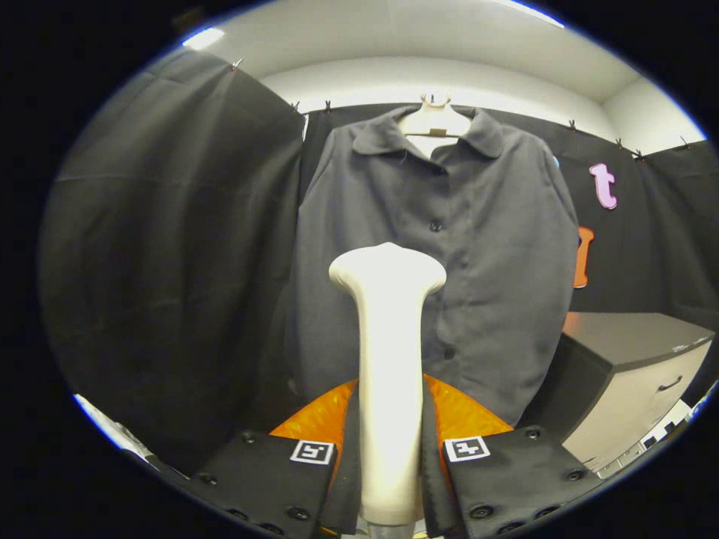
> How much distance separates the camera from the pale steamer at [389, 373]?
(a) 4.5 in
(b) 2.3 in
a
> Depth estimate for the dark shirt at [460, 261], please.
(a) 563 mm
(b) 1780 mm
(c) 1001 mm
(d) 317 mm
d
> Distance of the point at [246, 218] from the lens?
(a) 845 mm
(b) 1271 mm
a
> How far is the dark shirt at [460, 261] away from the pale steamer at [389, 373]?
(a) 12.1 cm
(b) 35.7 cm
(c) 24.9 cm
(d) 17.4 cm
c
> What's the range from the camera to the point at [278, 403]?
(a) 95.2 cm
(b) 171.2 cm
a
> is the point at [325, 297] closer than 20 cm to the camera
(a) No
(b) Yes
a
